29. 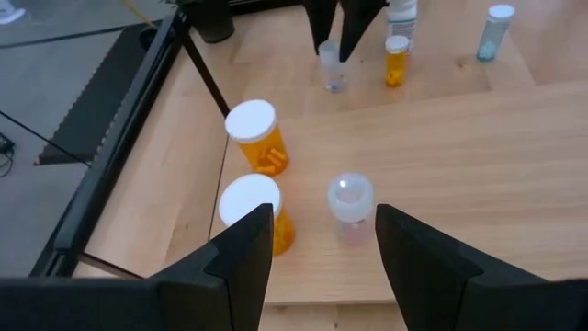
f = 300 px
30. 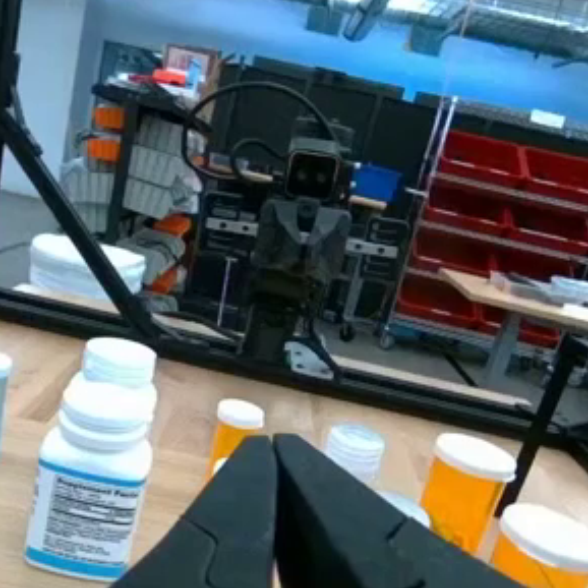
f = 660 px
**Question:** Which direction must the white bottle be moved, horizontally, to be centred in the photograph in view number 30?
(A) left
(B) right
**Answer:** B

